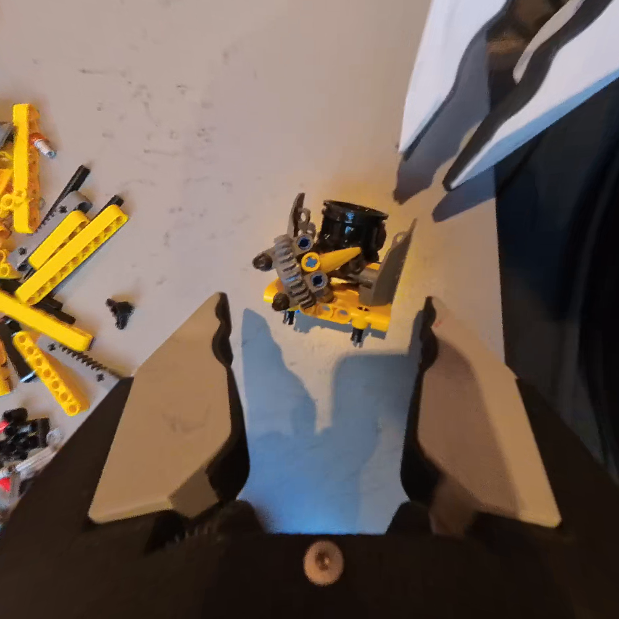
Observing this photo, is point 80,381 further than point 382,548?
Yes

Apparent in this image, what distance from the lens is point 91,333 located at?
0.196 meters

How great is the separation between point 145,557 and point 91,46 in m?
0.261

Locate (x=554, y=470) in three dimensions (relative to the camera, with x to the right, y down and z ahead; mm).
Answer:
(48, 32, 62)

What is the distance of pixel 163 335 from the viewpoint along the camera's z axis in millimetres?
190

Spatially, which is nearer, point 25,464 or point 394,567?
point 394,567

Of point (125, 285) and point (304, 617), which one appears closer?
point (304, 617)

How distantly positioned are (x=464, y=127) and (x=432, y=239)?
0.193ft

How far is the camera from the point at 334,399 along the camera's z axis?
0.174 meters

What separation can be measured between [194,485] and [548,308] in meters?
0.270

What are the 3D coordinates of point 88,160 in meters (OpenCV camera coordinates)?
(-0.124, -0.083, 0.203)

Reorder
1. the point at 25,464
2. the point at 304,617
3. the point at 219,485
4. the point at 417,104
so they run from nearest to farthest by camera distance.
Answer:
the point at 304,617 < the point at 219,485 < the point at 417,104 < the point at 25,464

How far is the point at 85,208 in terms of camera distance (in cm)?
20.0

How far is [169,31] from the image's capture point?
201 mm

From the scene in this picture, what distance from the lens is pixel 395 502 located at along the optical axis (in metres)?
0.165

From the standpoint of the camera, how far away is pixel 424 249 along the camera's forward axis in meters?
0.172

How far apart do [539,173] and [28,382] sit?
0.362m

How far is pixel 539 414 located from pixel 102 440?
0.098 meters

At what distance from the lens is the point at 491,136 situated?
12.3cm

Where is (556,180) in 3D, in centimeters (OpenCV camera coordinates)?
(18.3, -9.4, 24.6)

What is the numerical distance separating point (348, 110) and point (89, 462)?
188 mm

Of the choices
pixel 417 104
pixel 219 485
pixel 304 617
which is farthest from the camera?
pixel 417 104

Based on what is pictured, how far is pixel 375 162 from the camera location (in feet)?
0.587
